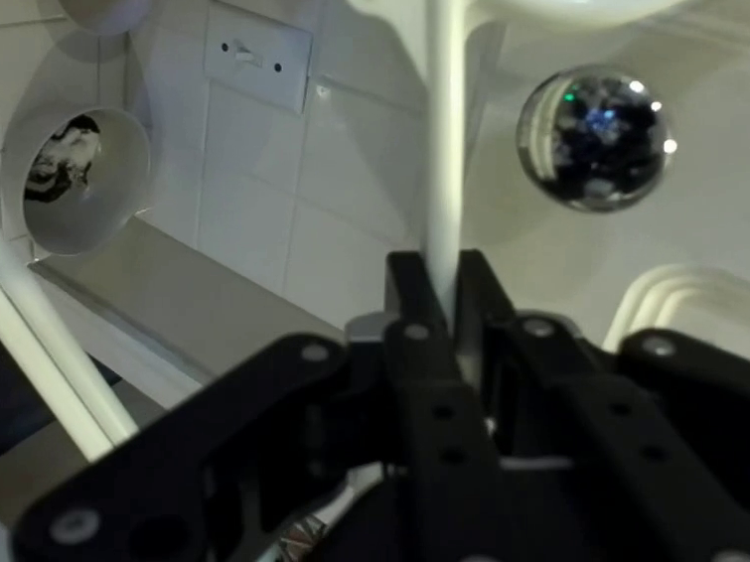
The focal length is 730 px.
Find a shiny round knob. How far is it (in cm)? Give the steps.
Pixel: (594, 136)
Edge pixels: (540, 84), (648, 192)
Size in the image = sqrt((648 - 540)^2 + (192 - 84)^2) = 153 px
Physical size ≈ 3.1 cm
Depth = focal length * physical size / size in the image = 730 * 3.1 / 153 = 14.8 cm
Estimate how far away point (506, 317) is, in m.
0.135
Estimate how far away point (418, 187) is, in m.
0.572
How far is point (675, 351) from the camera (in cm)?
11.7
